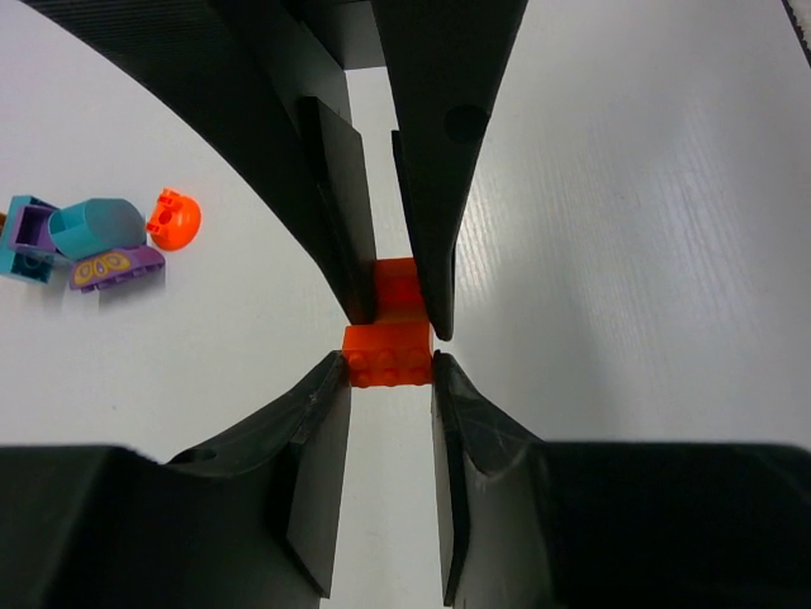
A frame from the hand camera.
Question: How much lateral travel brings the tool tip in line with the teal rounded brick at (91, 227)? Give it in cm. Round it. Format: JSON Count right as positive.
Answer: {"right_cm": -22}

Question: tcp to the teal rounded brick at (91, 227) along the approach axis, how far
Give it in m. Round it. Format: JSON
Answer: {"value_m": 0.18}

